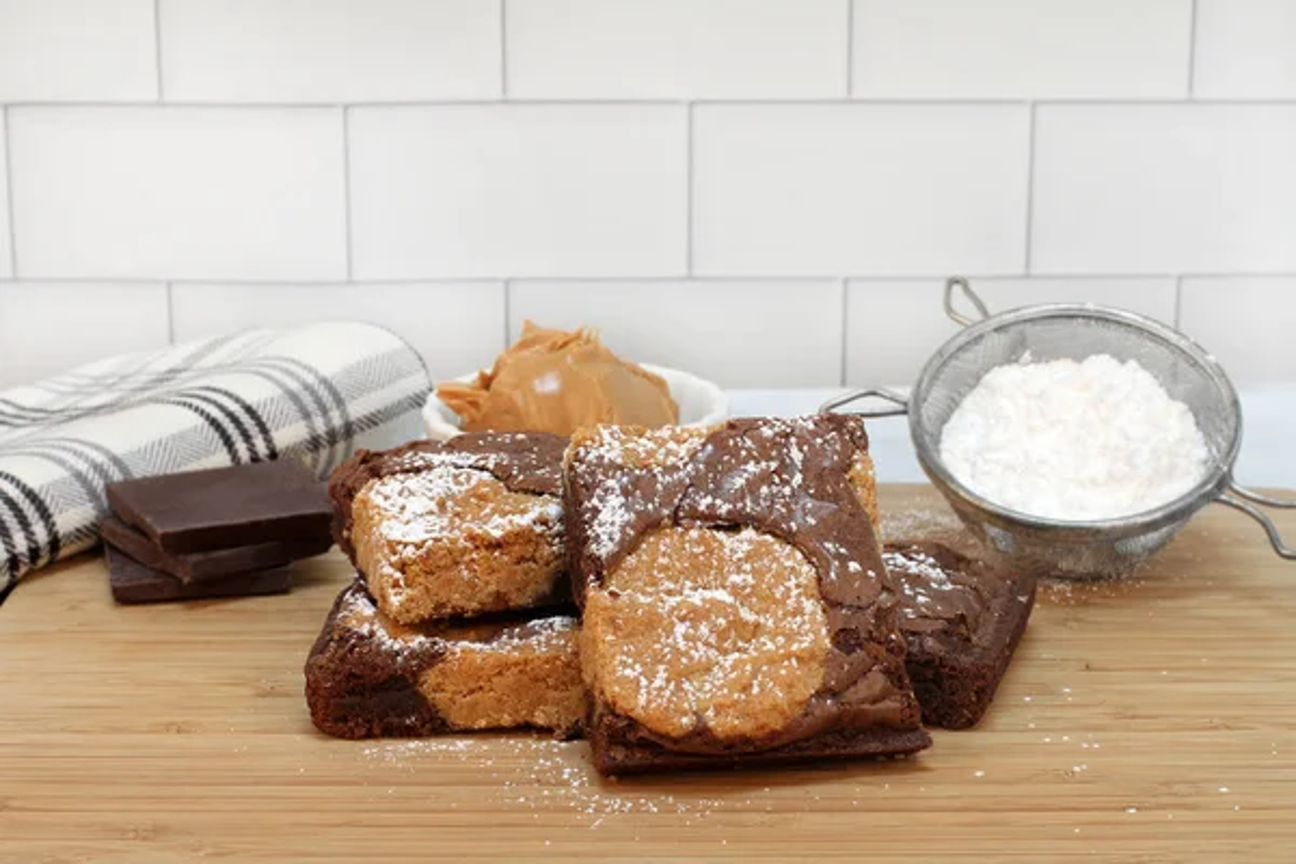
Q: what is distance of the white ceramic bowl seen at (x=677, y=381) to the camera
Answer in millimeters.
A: About 727 millimeters from the camera.
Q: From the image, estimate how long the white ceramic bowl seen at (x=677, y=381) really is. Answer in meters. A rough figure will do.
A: Probably 0.09 meters.
